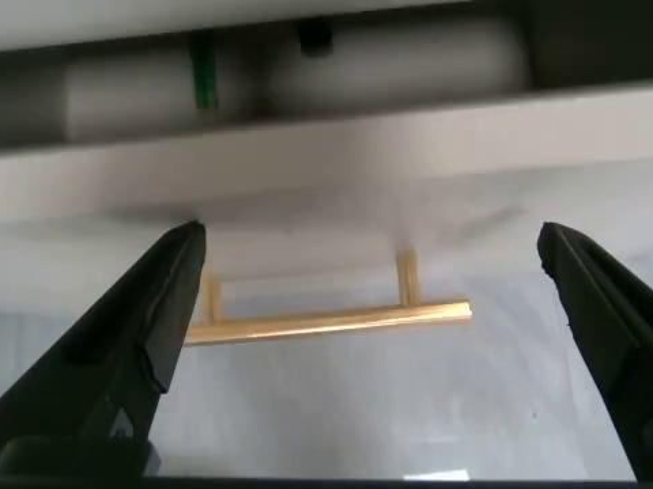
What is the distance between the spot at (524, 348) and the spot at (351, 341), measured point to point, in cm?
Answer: approx. 24.8 centimetres
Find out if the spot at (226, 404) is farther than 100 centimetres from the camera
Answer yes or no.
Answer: no
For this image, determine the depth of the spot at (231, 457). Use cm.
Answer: approx. 64.0 centimetres
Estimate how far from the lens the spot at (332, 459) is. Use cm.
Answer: approx. 62.6 centimetres
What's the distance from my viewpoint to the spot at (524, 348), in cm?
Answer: approx. 62.5 centimetres
